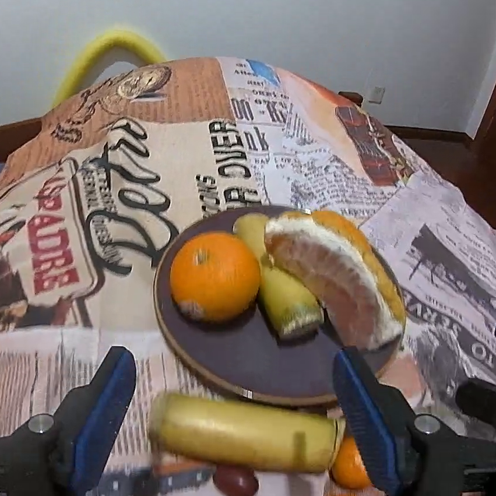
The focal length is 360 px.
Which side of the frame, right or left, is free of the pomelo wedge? left
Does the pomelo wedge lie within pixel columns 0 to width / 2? no
